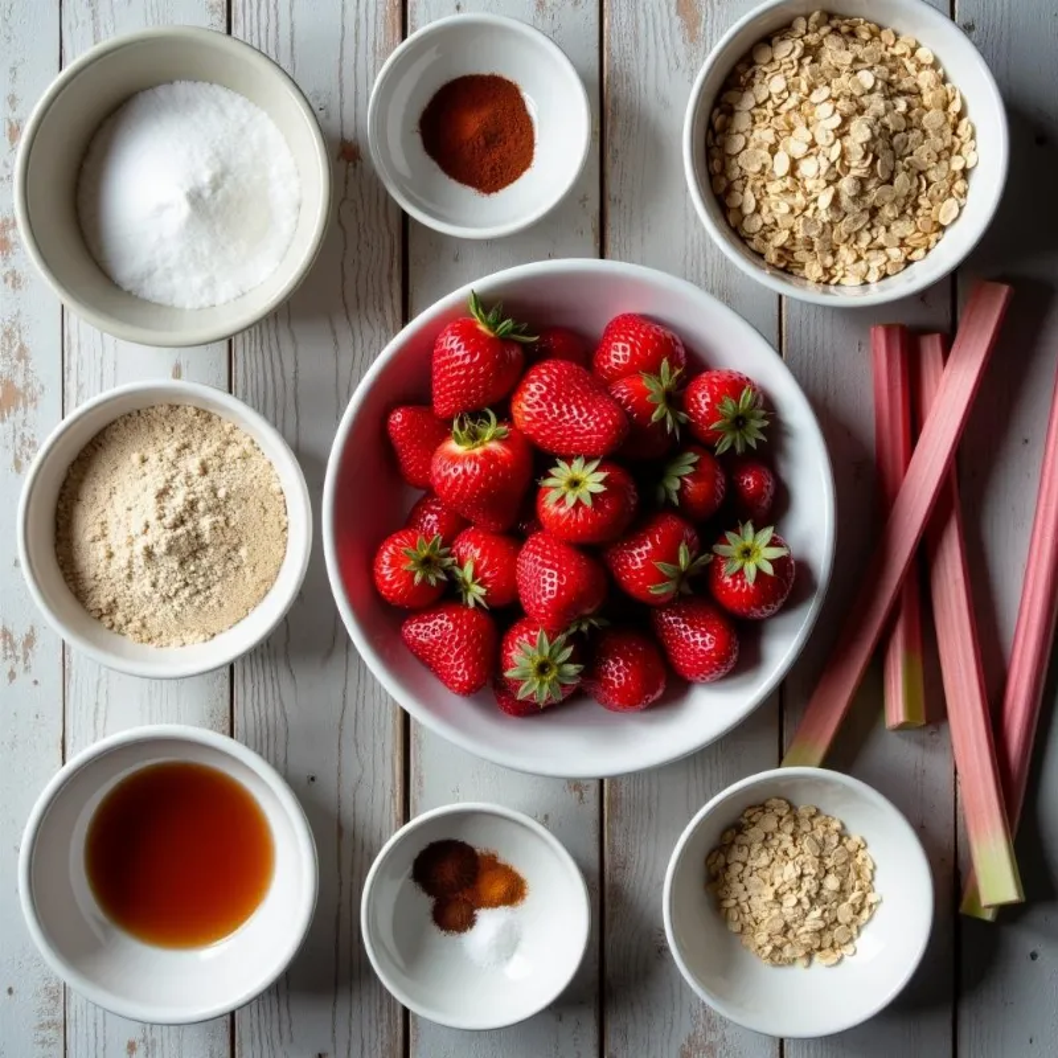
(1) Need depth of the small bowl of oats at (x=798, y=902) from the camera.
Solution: Its depth is about 689 millimeters.
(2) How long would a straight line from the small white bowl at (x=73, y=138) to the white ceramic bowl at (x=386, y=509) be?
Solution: It's about 202 millimeters.
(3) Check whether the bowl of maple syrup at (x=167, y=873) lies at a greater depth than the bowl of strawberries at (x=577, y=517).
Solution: Yes
